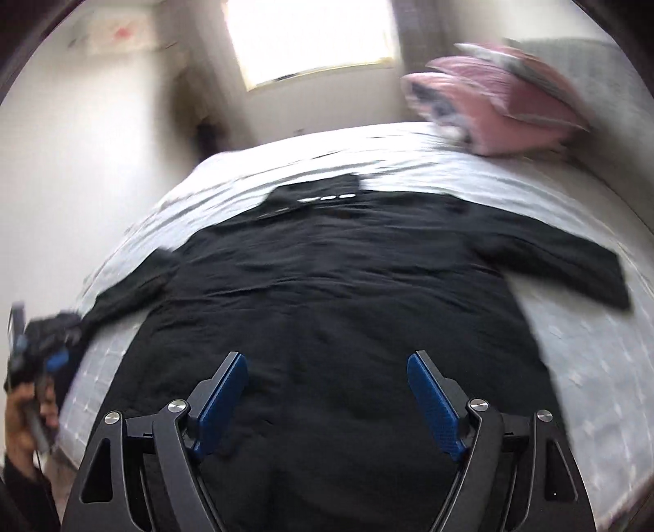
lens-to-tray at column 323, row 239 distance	no tray visible
depth of the large black coat at column 327, row 295	338 millimeters
